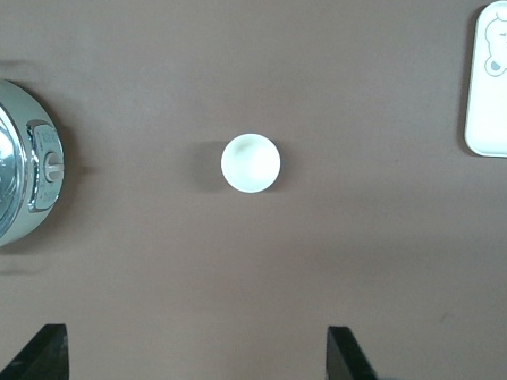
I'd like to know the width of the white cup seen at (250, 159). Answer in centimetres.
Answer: 7.7 centimetres
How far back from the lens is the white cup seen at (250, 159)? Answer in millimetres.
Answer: 595 millimetres
